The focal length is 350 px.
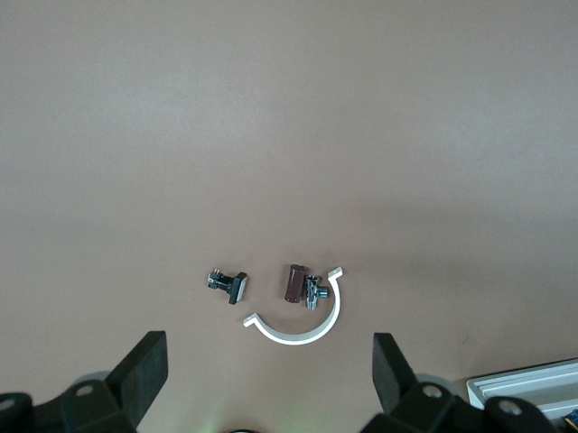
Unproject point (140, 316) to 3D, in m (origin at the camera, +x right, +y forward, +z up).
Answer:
(-0.281, 0.645, -0.178)

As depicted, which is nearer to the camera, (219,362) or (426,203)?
(426,203)

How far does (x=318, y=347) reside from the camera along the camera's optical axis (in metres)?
0.645

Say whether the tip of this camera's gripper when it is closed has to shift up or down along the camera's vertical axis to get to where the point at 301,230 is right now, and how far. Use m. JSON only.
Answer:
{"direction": "up", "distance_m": 0.045}

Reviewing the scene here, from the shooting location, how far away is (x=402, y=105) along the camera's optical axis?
560 mm

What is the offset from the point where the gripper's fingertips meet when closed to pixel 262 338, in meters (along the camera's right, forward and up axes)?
(-0.044, 0.481, -0.157)

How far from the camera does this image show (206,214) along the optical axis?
60.6 cm

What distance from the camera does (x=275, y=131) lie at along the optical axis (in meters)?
0.575

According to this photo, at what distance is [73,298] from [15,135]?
300 millimetres

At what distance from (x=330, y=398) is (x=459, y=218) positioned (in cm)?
40.9

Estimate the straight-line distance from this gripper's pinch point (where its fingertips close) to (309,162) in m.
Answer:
0.449

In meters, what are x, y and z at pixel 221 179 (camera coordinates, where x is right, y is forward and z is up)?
(-0.119, 0.593, 0.070)

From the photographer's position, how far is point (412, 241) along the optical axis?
60.1cm

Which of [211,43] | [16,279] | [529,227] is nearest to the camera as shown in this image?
[211,43]

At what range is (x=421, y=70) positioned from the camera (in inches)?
21.62

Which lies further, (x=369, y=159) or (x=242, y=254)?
(x=242, y=254)

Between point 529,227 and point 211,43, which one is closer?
point 211,43

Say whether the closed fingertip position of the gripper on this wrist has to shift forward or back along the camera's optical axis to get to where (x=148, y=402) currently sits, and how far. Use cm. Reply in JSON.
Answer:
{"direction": "back", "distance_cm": 3.3}

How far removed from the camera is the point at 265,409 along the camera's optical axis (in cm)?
67.4

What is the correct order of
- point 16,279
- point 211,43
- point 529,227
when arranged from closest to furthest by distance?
1. point 211,43
2. point 529,227
3. point 16,279

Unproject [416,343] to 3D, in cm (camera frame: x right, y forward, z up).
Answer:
(22.8, 63.7, -22.5)

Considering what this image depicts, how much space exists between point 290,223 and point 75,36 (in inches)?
18.09

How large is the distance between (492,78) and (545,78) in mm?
82

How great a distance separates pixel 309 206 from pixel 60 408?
0.510 metres

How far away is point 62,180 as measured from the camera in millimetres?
602

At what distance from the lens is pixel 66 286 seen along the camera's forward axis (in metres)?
0.639

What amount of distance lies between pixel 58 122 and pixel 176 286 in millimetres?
343
